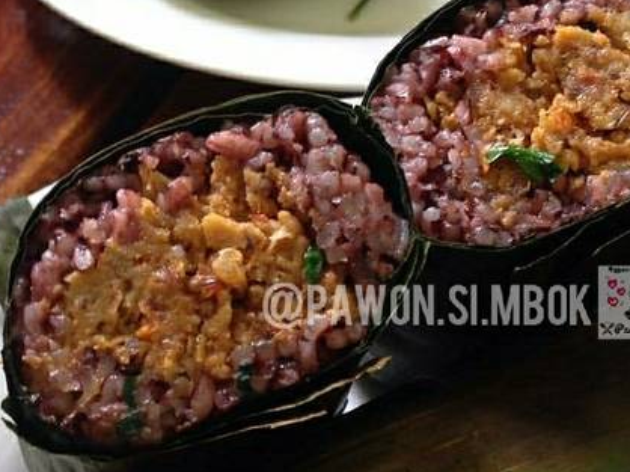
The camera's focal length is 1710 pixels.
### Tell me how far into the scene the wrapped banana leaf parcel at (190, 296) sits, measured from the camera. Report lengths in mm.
224 mm.

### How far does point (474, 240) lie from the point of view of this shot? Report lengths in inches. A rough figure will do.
9 in.

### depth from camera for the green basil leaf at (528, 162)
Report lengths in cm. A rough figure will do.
23 cm.

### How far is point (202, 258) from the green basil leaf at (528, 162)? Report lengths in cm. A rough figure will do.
5 cm.

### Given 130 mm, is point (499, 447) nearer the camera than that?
No.

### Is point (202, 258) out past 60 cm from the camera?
No.

